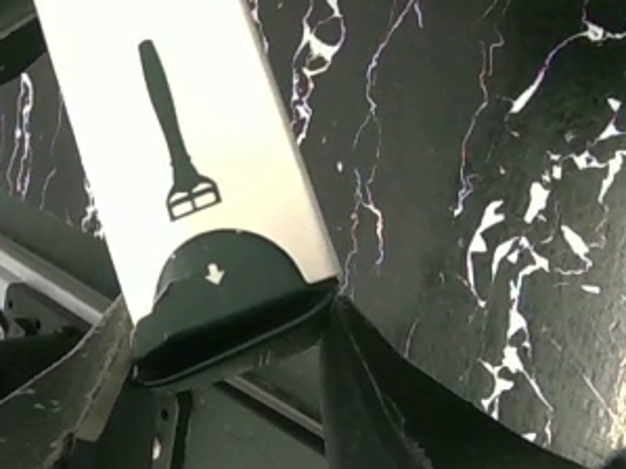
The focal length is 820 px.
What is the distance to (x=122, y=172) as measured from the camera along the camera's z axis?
0.117 metres

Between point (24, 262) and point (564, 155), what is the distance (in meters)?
0.386

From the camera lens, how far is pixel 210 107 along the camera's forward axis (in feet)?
0.386

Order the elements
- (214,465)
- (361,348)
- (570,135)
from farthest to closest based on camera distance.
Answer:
(214,465) → (570,135) → (361,348)

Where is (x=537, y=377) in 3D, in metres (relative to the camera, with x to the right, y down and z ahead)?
(0.079, 0.051, 0.298)

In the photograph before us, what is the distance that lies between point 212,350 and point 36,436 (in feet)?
0.123

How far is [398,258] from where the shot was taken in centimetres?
33.8

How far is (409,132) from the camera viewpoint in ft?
1.095

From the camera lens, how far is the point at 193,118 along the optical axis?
118 millimetres

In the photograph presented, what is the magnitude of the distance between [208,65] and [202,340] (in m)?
0.040

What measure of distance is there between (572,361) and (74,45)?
0.727 ft

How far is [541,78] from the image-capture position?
0.295m

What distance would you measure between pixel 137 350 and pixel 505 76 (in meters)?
0.227

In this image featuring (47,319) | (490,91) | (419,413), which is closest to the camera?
(419,413)

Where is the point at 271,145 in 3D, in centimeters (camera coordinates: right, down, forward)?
(-0.6, -1.3, 11.8)

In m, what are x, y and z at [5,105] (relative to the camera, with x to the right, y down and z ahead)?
(-0.222, -0.093, 0.573)

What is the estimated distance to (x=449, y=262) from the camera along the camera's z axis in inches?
12.69

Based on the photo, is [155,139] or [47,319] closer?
[155,139]

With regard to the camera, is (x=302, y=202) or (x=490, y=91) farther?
(x=490, y=91)

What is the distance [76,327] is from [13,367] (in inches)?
2.16

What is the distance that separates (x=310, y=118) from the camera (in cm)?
37.0

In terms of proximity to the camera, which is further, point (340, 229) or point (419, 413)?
point (340, 229)

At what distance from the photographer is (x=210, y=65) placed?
0.389 feet
